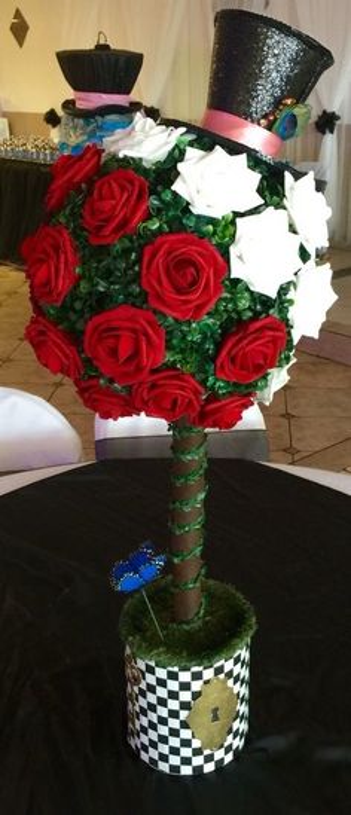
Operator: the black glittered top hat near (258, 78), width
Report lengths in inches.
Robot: Close to 5.7 in.
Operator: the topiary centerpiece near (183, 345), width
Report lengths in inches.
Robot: Close to 11.1 in.
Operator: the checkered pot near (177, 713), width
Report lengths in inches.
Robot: Close to 5.3 in.
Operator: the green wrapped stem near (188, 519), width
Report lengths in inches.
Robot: Close to 1.4 in.
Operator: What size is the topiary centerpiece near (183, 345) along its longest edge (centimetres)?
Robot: 75.0 cm, roughly.
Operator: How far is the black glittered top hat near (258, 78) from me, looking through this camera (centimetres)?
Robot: The depth is 138.3 cm.
